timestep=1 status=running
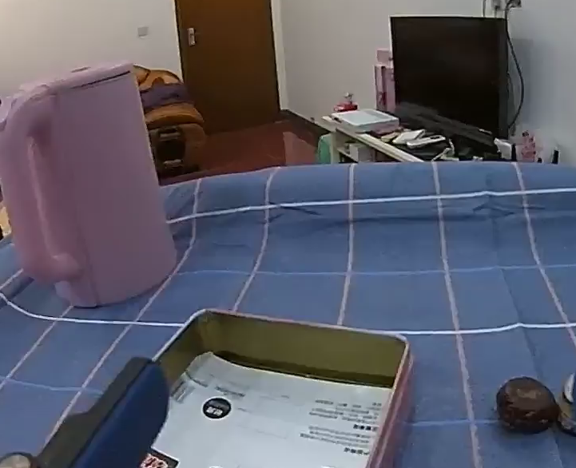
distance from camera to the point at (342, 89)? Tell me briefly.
Close to 125.5 in.
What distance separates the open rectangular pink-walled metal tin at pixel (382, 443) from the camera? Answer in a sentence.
The depth is 8.5 in.
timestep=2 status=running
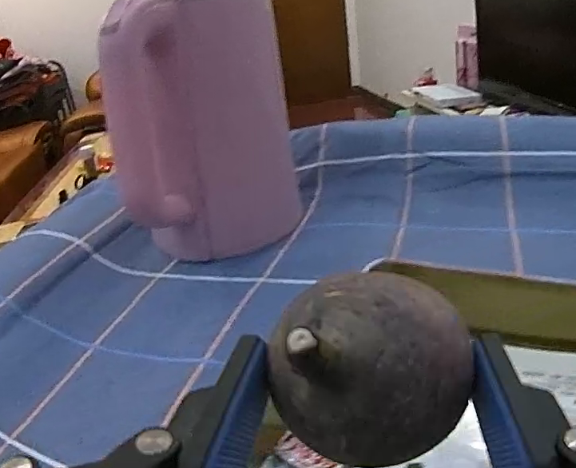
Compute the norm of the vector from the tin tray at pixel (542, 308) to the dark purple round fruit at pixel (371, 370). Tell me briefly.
Straight line: 6.9 in.
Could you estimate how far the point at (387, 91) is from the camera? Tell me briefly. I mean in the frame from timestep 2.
Estimated at 145.0 in.
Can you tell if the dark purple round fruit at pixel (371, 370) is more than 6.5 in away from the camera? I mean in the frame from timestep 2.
No
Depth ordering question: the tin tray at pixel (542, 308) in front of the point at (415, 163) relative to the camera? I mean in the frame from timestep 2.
Yes
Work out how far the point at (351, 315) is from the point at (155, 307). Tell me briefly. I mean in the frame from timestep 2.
Around 10.2 in, point to point.
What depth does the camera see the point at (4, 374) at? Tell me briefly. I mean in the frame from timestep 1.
Somewhere near 13.8 in.
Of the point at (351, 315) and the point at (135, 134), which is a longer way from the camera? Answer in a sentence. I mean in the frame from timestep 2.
The more distant is the point at (135, 134).
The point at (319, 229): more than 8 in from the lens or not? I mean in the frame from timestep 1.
Yes
